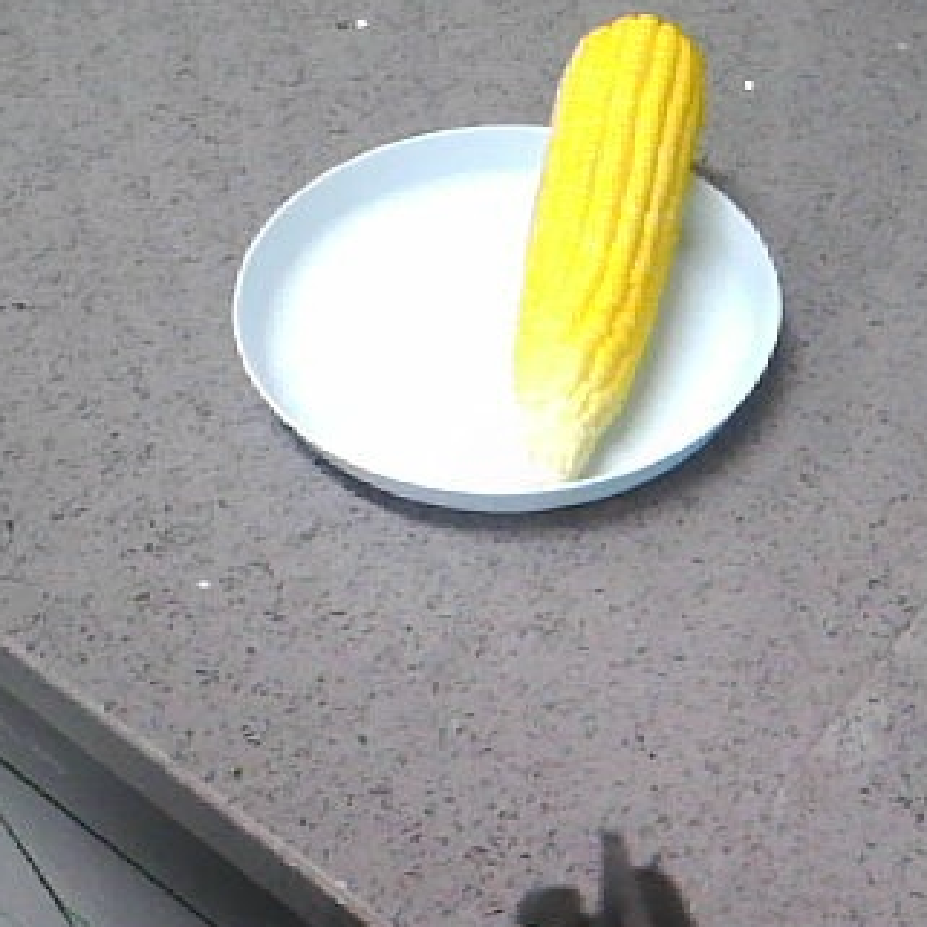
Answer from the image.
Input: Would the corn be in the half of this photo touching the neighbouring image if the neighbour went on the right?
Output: yes
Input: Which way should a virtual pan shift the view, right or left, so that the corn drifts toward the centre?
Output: right
